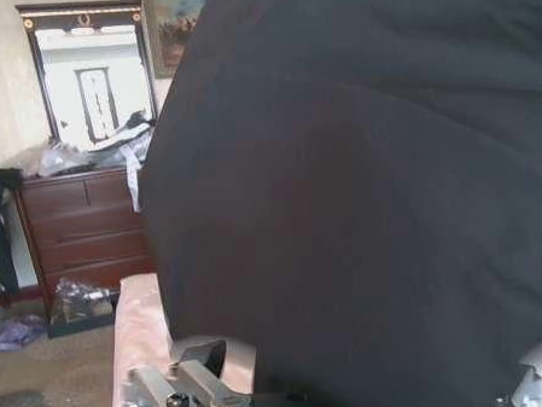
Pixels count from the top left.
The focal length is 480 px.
Question: So how far away from us is the spot at [70, 12] in this picture? Roughly is fine. Don't use digits.
Answer: three hundred nineteen centimetres

Question: Measure the dark dresser at [89, 231] to the spot at [94, 292], straight line. Roughly is fine. Don't use digits.
Answer: thirty-nine centimetres

Question: What's the z-distance of the dark dresser at [89, 231] from the camera? Roughly is fine. Don't use digits.
Answer: three hundred two centimetres

Question: What's the camera's distance to the spot at [25, 172]? Roughly is fine. Don't use digits.
Answer: two hundred ninety-two centimetres

Question: What distance separates the spot at [64, 56] from the camera? Roughly is fine. Don't use digits.
Answer: three hundred twenty-two centimetres

Question: Tell me how far into the scene the spot at [36, 138] sits, measured from the camera. Roughly is fine. Don't use digits.
Answer: three hundred twenty-nine centimetres

Question: Camera-to-spot at [94, 292] range? Roughly is fine. Don't use digits.
Answer: three hundred four centimetres

Question: Along the viewing direction, how far away is the spot at [54, 12]? Roughly is fine. Don't use digits.
Answer: three hundred seventeen centimetres

